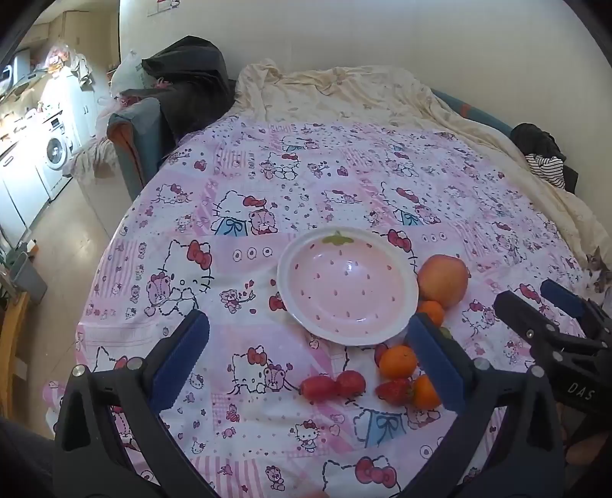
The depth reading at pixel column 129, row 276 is eleven inches.
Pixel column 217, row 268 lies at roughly thirteen inches from the camera.
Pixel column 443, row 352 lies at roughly three inches from the camera.
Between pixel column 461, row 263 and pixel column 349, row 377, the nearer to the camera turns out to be pixel column 349, row 377.
